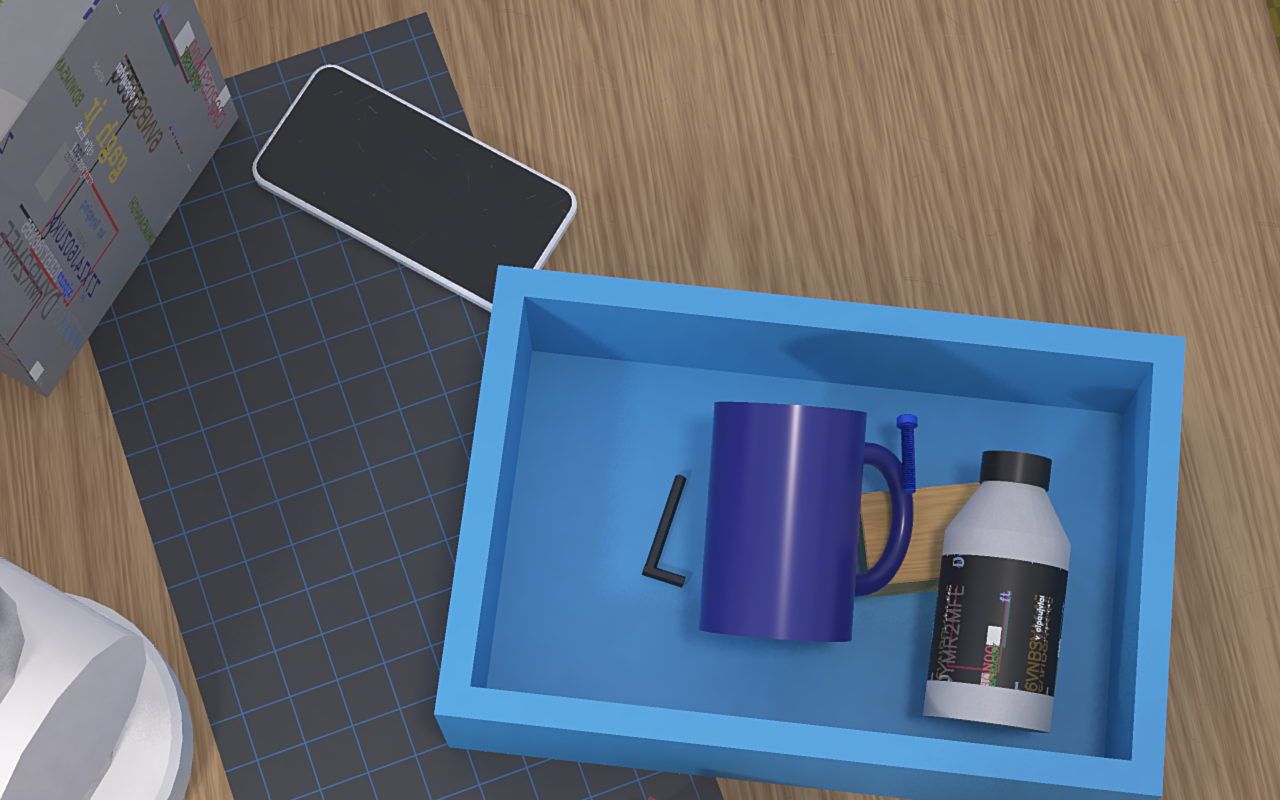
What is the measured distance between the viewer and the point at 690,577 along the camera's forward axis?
1130mm

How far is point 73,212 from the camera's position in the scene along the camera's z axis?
108.5 cm

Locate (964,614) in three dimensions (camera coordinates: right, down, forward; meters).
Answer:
(0.136, 0.090, 1.055)

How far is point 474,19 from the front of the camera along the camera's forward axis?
1.221 meters

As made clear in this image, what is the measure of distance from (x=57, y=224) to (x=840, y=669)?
0.392m

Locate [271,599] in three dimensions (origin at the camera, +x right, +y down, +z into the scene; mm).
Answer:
(-166, 90, 1132)

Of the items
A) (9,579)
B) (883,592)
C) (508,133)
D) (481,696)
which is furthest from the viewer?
(508,133)

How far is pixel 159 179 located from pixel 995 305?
1.283 ft

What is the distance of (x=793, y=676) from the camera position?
1.115 metres

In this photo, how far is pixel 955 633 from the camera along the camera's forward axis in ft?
3.465

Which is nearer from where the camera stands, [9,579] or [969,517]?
[9,579]

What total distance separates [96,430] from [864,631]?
363mm

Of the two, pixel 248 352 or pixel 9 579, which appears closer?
pixel 9 579

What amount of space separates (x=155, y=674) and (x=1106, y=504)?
1.410 feet

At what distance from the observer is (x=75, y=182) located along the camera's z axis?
1072 millimetres

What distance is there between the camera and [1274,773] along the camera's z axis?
43.44 inches

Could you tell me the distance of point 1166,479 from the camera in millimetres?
1067
